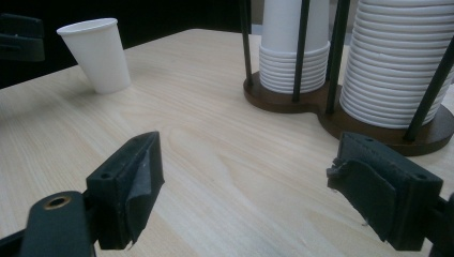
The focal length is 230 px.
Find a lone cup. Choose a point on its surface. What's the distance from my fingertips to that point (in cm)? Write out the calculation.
Where the fingertips would meet: pixel (245, 142), depth ≈ 11.2 cm
Lone cup: pixel (99, 53), depth ≈ 30.3 cm
Ahead = object depth - fingertip depth = 30.3 - 11.2 = 19.1 cm
Right of the fingertips ≈ -17.6 cm
Down from the fingertips ≈ -10.6 cm
Total distance = sqrt(ahead^2 + right^2 + down^2) = sqrt(19.1^2 + (-17.6)^2 + (-10.6)^2) = 28.1 cm
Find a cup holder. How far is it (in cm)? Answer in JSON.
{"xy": [342, 121], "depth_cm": 20.4}
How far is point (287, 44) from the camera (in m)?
0.226
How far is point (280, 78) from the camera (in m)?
0.246
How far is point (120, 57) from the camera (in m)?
0.327
